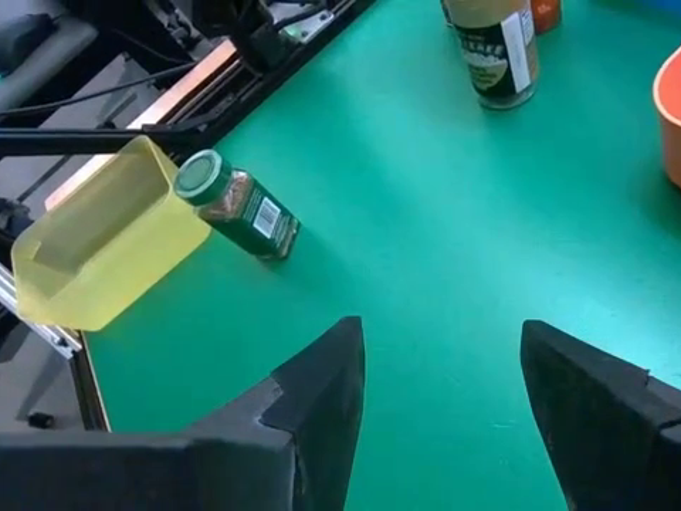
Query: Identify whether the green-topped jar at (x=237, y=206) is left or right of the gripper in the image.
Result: left
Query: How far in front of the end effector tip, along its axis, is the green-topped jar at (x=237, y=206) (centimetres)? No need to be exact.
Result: 25
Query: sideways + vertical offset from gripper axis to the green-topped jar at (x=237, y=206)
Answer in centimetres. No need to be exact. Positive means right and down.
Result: (-14, 3)
